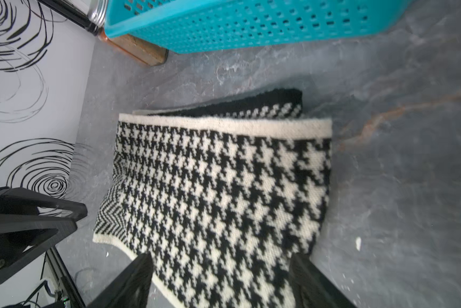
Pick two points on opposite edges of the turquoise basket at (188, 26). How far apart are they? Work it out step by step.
True span ≈ 31.3 cm
Edges: (104, 26), (389, 26)
Span in pixels = 389 - 104 = 285 px
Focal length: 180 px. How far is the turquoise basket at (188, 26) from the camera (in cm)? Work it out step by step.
Distance = focal length · true span / span in pixels = 180 · 31.3 / 285 = 19.8 cm
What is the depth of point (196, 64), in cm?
28.2
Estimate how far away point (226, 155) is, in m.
0.201
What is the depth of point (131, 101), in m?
0.400
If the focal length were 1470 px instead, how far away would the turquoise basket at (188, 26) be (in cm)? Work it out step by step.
Distance = focal length · true span / span in pixels = 1470 · 31.3 / 285 = 161.4 cm
